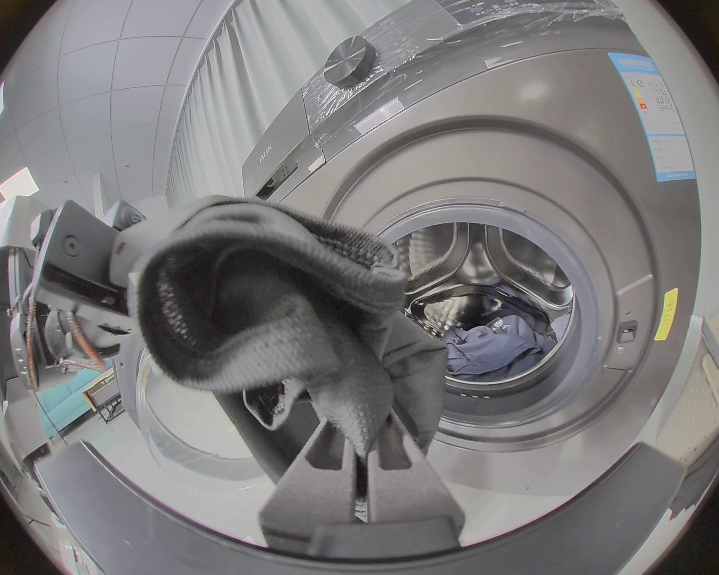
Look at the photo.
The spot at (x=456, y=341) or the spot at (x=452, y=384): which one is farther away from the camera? spot at (x=456, y=341)
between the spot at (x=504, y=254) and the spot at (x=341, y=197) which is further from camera spot at (x=504, y=254)
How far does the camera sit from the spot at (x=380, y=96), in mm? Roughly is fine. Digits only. 147
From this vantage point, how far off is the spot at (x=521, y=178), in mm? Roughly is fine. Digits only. 128
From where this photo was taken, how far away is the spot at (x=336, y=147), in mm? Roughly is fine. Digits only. 199
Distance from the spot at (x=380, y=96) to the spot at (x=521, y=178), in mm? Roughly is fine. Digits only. 148
